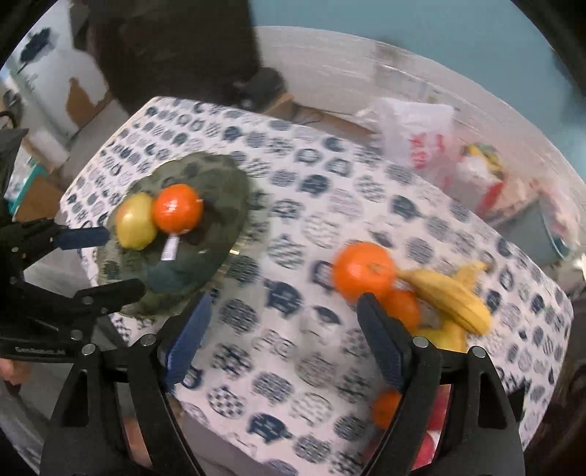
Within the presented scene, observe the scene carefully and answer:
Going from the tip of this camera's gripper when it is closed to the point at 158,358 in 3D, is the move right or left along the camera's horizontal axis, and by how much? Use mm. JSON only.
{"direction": "left", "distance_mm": 47}

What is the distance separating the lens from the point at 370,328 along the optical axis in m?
0.089

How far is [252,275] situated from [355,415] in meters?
0.197

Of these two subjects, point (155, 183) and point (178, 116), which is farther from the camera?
point (178, 116)

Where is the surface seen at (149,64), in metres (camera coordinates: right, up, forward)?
(-0.407, 0.530, 0.447)

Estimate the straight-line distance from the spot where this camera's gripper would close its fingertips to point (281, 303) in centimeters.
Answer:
10.6

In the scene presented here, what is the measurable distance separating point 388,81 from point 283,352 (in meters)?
0.807

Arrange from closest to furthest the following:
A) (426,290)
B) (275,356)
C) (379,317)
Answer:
1. (379,317)
2. (426,290)
3. (275,356)

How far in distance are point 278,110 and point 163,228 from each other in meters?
0.772

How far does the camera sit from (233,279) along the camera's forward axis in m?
0.241

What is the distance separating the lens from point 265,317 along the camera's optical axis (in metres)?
0.224

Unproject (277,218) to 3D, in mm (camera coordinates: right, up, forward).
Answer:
(-7, 22, 269)

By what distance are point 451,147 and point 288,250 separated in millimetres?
662

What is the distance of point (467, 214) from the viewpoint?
9.31 inches

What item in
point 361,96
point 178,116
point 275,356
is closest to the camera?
point 275,356

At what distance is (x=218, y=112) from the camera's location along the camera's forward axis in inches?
15.11

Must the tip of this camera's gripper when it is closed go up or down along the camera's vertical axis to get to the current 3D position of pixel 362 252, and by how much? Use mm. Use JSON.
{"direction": "up", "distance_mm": 22}

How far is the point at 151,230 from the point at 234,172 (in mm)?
140

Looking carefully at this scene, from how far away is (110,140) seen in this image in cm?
43.0

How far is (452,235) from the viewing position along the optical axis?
241mm

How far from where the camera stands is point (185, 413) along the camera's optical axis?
17.8 centimetres

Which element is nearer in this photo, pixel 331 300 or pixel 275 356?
pixel 275 356

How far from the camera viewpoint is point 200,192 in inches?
13.16

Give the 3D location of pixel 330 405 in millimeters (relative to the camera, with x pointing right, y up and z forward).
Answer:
(51, -179, 188)

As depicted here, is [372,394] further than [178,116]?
No

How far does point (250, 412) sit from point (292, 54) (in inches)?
40.35

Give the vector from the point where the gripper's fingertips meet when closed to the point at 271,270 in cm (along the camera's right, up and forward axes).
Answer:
(-1.3, 0.1, 11.1)
